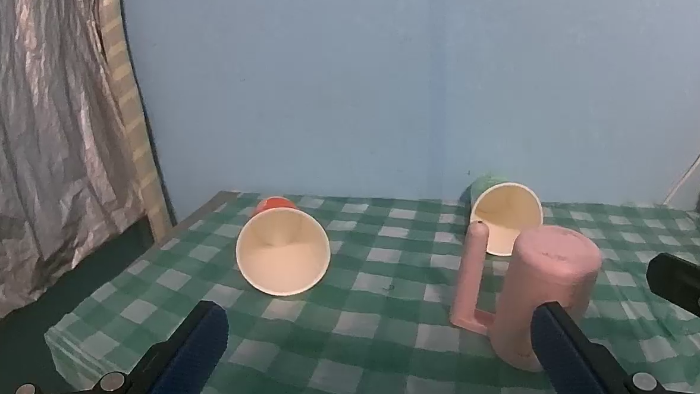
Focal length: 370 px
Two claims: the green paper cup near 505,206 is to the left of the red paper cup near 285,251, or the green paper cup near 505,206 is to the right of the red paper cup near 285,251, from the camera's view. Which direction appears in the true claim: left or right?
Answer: right
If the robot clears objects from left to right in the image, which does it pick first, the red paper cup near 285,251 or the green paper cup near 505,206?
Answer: the red paper cup
